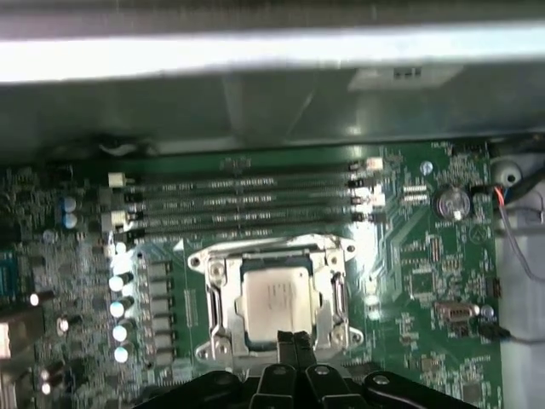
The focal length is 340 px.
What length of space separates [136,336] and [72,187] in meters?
0.09

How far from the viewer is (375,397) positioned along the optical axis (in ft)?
0.32

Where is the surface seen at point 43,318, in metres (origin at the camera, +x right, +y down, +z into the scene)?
(-0.132, 0.063, 0.192)

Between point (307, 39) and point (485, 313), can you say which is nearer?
point (307, 39)

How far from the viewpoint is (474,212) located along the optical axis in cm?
21.4

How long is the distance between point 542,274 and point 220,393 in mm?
245

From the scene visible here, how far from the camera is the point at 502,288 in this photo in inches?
9.04

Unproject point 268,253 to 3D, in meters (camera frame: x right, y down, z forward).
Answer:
(-0.002, 0.027, 0.199)

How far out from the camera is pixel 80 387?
0.20 m

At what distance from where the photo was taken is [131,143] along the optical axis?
174mm

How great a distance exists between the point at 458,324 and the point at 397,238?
0.07m

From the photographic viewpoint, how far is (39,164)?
0.629ft

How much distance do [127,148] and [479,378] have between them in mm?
256

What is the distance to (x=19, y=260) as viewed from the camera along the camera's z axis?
0.630 feet

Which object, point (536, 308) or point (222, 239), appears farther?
point (536, 308)

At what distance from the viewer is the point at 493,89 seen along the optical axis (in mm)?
115

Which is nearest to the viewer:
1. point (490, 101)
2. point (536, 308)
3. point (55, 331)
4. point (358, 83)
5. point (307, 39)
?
point (307, 39)

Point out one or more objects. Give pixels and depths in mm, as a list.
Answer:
- cpu cover [222, 294]: 195 mm
